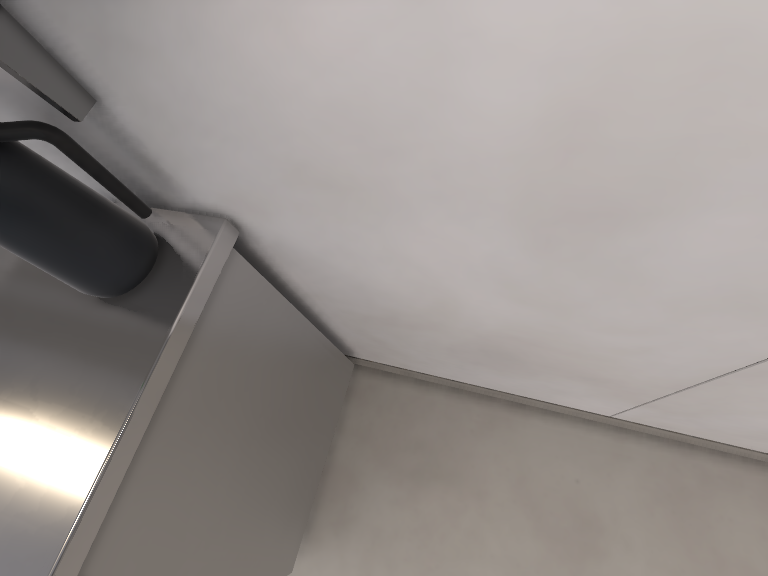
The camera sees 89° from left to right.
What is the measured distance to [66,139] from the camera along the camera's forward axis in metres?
0.395

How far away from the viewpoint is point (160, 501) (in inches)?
21.89

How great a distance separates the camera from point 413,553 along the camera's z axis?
1.133 m

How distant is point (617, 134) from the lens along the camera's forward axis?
0.913 feet

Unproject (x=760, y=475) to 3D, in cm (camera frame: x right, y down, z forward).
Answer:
(102.8, 51.2, 106.3)

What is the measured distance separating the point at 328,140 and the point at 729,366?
2.172 ft

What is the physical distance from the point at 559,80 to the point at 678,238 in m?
0.210

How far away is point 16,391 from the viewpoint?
1.685 feet

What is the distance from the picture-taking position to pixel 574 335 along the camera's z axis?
0.634m

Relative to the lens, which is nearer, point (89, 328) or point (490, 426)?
point (89, 328)

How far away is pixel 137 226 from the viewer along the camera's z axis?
53.9cm

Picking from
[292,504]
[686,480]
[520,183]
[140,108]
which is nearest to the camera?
[520,183]

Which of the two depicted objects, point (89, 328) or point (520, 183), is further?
point (89, 328)

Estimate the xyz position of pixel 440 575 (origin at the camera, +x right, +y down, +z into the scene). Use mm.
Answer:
(160, 812, 1099)

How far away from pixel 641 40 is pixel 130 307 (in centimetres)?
61.2

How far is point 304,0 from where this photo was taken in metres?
0.251

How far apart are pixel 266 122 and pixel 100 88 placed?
0.177 metres

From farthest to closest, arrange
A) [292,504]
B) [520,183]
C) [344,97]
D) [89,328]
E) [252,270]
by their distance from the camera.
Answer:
[292,504] → [252,270] → [89,328] → [520,183] → [344,97]

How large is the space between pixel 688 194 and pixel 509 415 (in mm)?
1058

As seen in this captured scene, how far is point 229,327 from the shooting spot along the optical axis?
0.638m

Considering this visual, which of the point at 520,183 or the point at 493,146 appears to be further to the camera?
the point at 520,183

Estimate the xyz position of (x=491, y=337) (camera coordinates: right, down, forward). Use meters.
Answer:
(0.208, 0.096, 0.754)

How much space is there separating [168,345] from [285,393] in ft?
1.293
